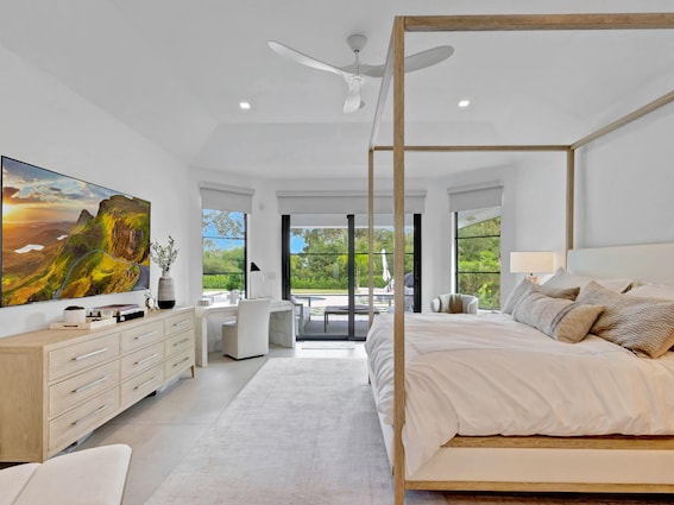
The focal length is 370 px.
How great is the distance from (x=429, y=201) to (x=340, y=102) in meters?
2.41

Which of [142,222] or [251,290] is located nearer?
[142,222]

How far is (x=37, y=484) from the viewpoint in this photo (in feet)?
4.27

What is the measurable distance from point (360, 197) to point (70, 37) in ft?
12.5

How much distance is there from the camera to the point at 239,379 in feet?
12.5

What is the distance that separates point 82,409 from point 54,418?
212 mm

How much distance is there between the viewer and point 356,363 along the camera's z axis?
4.34 m

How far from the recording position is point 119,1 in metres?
2.32

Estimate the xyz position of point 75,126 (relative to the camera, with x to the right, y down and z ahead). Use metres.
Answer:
(-2.06, -0.99, 2.94)

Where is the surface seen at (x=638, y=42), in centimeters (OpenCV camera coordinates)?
(208, -145, 251)

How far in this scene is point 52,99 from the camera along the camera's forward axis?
2715mm

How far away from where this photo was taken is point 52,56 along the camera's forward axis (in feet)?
8.38

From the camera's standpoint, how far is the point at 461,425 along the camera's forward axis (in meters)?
1.75

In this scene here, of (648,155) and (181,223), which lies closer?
(648,155)

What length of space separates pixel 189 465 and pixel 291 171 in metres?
4.02

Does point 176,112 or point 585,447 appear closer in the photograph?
point 585,447

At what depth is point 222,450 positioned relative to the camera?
7.72 feet

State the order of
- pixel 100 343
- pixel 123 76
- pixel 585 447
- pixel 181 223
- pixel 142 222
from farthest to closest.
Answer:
pixel 181 223
pixel 142 222
pixel 123 76
pixel 100 343
pixel 585 447

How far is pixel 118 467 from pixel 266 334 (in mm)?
3442

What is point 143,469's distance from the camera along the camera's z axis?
219 cm

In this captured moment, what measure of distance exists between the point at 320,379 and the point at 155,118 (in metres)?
3.10

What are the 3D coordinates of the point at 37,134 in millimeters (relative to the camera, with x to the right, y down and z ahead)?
(-2071, -814, 2582)

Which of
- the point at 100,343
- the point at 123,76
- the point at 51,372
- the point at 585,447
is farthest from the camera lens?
the point at 123,76
